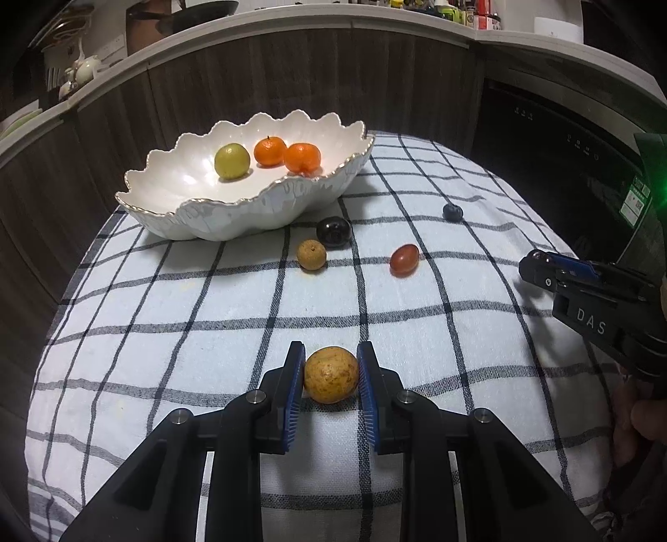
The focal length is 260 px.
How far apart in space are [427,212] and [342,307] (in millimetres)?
145

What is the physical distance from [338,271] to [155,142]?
81.7 centimetres

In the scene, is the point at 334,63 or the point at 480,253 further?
the point at 334,63

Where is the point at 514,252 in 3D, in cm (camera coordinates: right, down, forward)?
(17.5, -2.9, 19.6)

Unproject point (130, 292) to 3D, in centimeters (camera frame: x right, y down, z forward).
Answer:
(-18.4, 0.7, 18.3)

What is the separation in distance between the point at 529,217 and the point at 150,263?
0.42m

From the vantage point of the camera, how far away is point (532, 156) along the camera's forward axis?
0.42 metres

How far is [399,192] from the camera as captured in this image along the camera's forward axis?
27.0 cm

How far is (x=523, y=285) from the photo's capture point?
171mm

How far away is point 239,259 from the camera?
20.7cm

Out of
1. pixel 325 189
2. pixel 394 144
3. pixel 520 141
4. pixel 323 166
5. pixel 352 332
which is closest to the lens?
pixel 352 332

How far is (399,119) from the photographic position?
25.18 inches

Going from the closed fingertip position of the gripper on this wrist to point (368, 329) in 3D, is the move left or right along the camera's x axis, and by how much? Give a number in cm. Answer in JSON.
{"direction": "right", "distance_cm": 2.4}

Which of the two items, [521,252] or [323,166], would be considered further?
[323,166]

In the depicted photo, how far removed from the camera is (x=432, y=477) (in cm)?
4.2

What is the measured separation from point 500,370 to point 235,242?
0.766 ft

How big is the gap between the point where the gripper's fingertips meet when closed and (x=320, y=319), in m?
0.04

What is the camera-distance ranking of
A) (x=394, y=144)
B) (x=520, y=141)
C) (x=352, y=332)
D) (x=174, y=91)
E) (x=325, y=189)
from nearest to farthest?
(x=352, y=332), (x=325, y=189), (x=394, y=144), (x=520, y=141), (x=174, y=91)

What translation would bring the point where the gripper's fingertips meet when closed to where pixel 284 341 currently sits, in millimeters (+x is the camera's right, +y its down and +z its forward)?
(-28, 1, 24)

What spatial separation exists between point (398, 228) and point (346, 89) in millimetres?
598

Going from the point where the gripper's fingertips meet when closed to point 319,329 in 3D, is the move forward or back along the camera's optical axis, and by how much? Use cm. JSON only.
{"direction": "forward", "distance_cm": 2.9}

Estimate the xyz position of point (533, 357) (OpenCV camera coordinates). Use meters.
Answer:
(0.139, 0.051, 0.129)

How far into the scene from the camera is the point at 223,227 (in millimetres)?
172

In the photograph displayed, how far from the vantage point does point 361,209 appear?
0.25 m

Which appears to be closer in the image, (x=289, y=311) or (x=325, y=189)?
(x=289, y=311)

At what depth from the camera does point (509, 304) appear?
0.16 metres

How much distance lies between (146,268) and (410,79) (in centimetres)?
77.9
